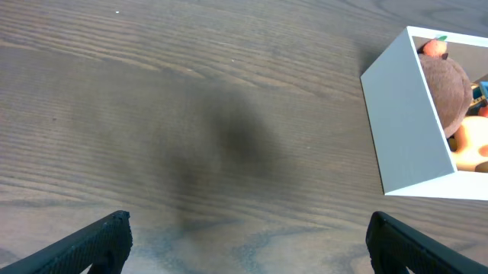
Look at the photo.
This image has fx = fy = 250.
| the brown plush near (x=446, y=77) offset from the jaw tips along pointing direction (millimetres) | 210 |
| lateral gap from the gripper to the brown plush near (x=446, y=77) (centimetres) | right 22.8 |
